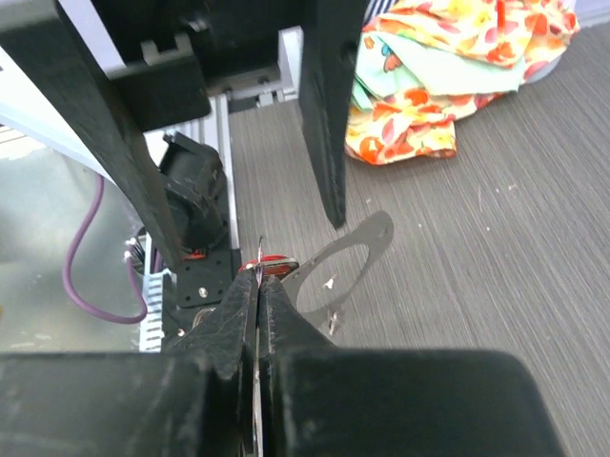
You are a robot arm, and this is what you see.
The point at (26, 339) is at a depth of 0.481 m.
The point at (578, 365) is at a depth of 0.397 m.
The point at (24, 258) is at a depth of 0.549 m.
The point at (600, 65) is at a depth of 0.590 m.
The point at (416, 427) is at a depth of 0.031 m.
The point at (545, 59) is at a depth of 0.563 m.
